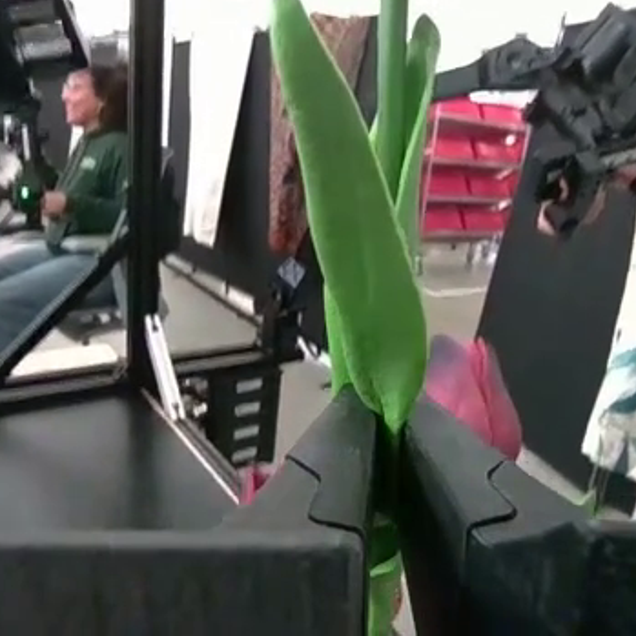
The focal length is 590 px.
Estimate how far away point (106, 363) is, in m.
0.89
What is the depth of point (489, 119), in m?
4.62
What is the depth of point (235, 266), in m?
3.89
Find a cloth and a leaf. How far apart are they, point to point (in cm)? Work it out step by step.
Cloth: at (290, 217), depth ≈ 332.3 cm
Leaf: at (374, 307), depth ≈ 9.3 cm
Gap in the image plane ≈ 57.5 cm
Depth gap = 332.3 − 9.3 = 323.0 cm
Distance = √(gap in the image plane² + depth gap²) = √(57.5² + 323.0²) = 328.1 cm
